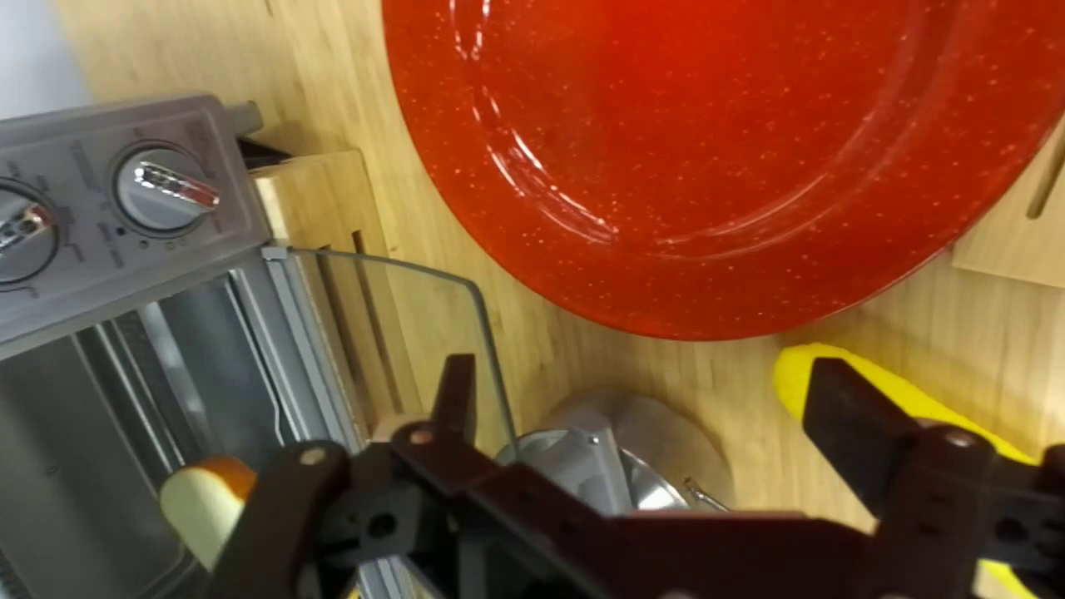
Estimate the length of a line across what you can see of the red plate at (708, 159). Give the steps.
True size ≈ 23.9 cm
Edges: (428, 169), (1020, 169)
Apparent size = 1020 - 428 = 592 px
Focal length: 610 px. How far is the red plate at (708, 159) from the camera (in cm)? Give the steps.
Distance = focal length * true size / apparent size = 610 * 23.9 / 592 = 24.6 cm
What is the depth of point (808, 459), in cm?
29.1
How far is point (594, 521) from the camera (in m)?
0.086
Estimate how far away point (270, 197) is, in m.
0.323
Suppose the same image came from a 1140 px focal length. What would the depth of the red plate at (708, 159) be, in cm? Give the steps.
Distance = focal length * true size / apparent size = 1140 * 23.9 / 592 = 46.0 cm
